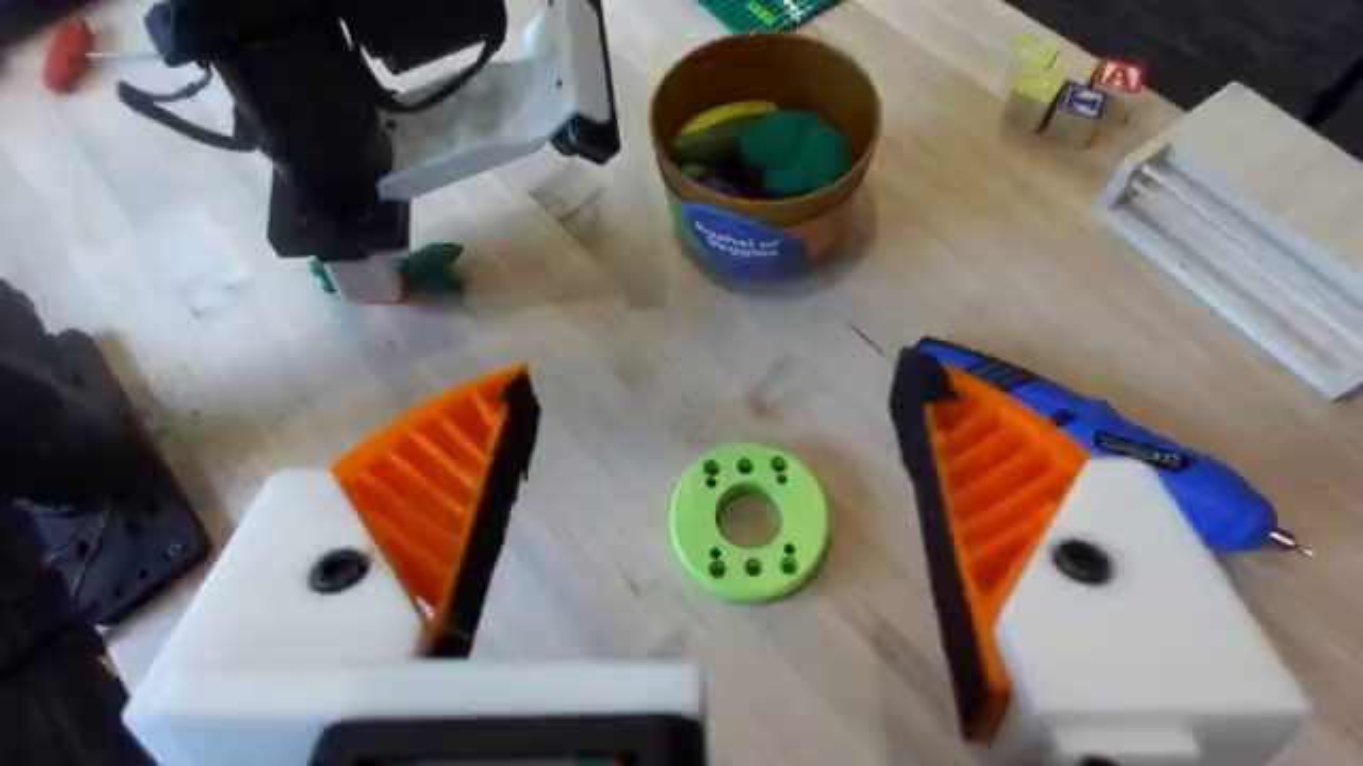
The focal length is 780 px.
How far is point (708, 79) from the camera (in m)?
0.510
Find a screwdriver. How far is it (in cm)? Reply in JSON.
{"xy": [1206, 492], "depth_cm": 40.6}
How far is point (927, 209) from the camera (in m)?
0.564
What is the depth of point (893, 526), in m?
0.448
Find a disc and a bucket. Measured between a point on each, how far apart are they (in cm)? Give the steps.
Disc: pixel (746, 518), depth ≈ 44.7 cm
Bucket: pixel (765, 150), depth ≈ 45.9 cm
Offset across the image ≈ 21.6 cm
Depth offset = 45.9 − 44.7 = 1.2 cm
Total distance = √(offset across the image² + depth offset²) = √(21.6² + 1.2²) = 21.6 cm
